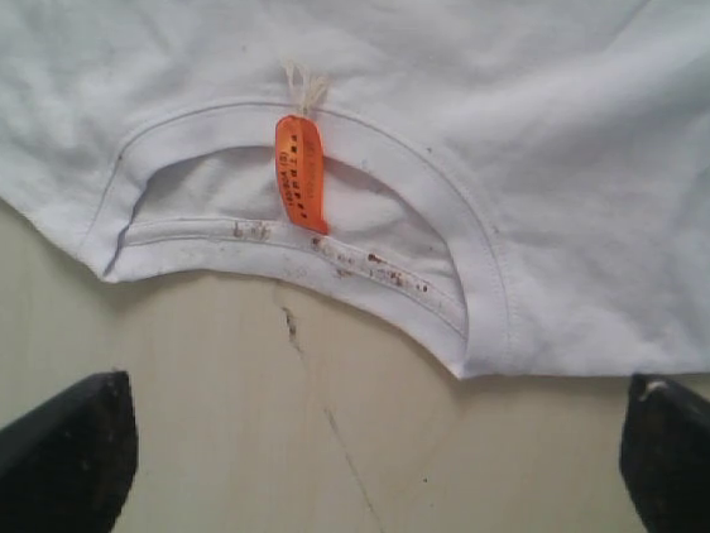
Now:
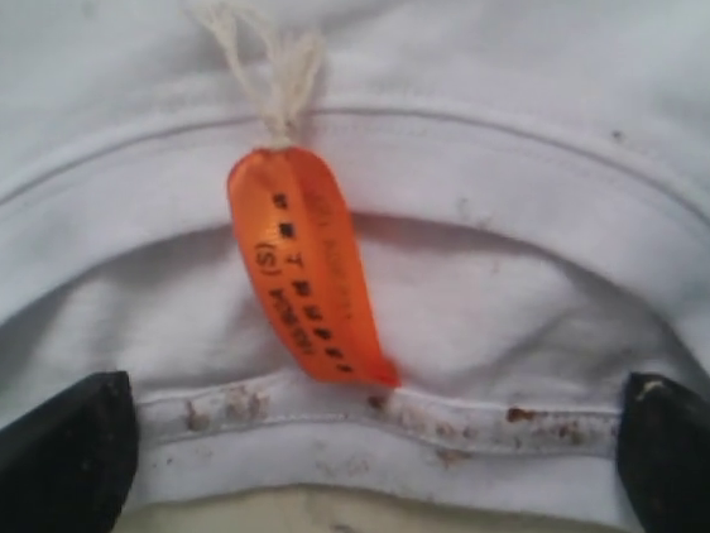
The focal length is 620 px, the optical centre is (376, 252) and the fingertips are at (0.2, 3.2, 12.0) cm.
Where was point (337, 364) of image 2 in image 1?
[301, 212]
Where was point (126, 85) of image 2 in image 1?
[249, 81]
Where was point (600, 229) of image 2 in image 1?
[416, 187]
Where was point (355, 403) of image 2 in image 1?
[306, 240]
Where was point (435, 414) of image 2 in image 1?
[339, 249]
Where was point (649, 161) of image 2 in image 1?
[439, 163]
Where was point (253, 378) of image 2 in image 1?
[266, 220]
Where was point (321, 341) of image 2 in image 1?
[296, 199]
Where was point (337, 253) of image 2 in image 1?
[314, 168]
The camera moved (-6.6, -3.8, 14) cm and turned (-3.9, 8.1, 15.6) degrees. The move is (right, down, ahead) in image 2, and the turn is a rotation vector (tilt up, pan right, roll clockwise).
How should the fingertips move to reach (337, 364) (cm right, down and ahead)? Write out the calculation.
Match in image 1: (301, 212)
Lens distortion: small
With the camera's turn undone = (301, 212) rotated by (3.9, -8.1, -15.6) degrees = (196, 203)
Disparity in y = 203 - 364 = -161 px
Pixels from centre = 203 - 252 = -49 px
Depth = (focal length * move down - pixels from centre * move ahead) / disparity = (620 * (-3.8) - (-49) * 14) / (-161) = (-2356 - (-686)) / (-161) = -1670 / (-161) = 10.4 cm
Right of the camera = (x - centre x) * depth / focal length = (337 - 376) * 10.4 / 620 = -0.7 cm
Down from the camera = (y - centre y) * depth / focal length = (364 - 252) * 10.4 / 620 = 1.9 cm
From the fingertips = (right, down, depth) - fingertips = (-0.7, 1.9, 10.4) - (0.2, 3.2, 12.0) = (-0.9, -1.3, -1.6) cm
If I closed now, would that point be between the fingertips? maybe
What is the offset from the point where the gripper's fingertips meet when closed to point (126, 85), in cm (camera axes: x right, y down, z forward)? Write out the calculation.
Match in image 1: (249, 81)
Lens distortion: small
With the camera's turn undone = (249, 81) rotated by (3.9, -8.1, -15.6) degrees = (101, 82)
Disparity in x = 101 - 126 = -25 px
Pixels from centre = 101 - 376 = -275 px
Depth = (focal length * move right - pixels from centre * move ahead) / disparity = (620 * (-6.6) - (-275) * 14) / (-25) = (-4092 - (-3850)) / (-25) = -242 / (-25) = 9.7 cm
Right of the camera = (x - centre x) * depth / focal length = (126 - 376) * 9.7 / 620 = -3.9 cm
Down from the camera = (y - centre y) * depth / focal length = (85 - 252) * 9.7 / 620 = -2.6 cm
From the fingertips = (right, down, depth) - fingertips = (-3.9, -2.6, 9.7) - (0.2, 3.2, 12.0) = (-4.1, -5.8, -2.3) cm
If I closed now, would that point be between the fingertips? no
